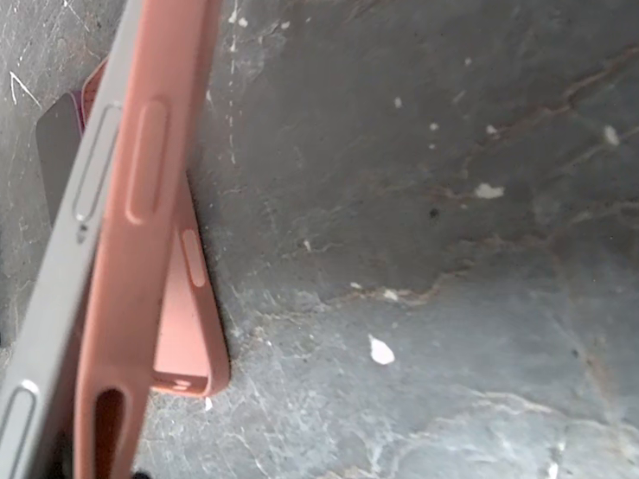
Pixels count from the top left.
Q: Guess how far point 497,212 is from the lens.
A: Point 497,212 sits about 0.162m away.
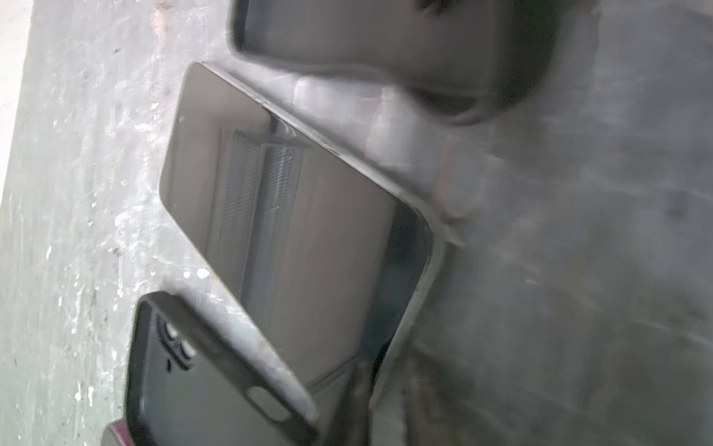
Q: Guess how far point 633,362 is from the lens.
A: Point 633,362 sits about 0.070m away.
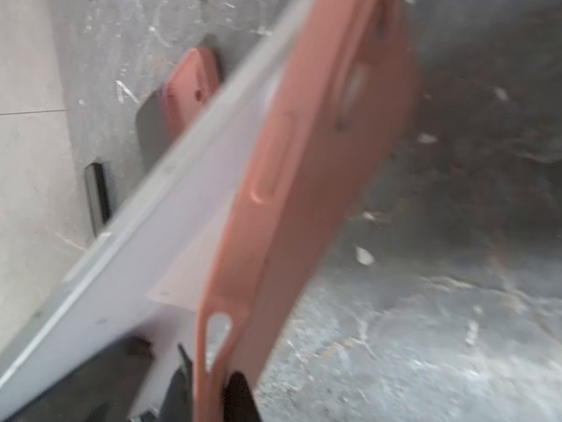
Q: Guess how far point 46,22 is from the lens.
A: Point 46,22 sits about 0.744m away.
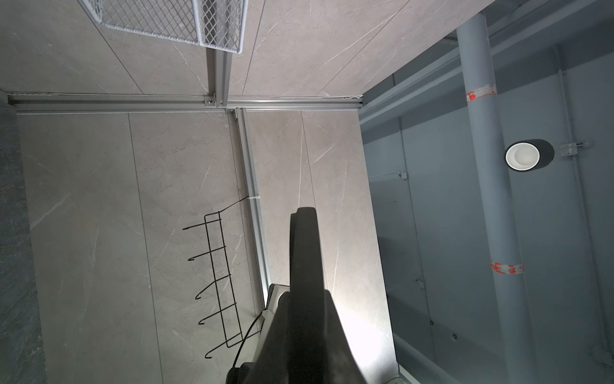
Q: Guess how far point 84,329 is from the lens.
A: Point 84,329 sits about 0.516m away.
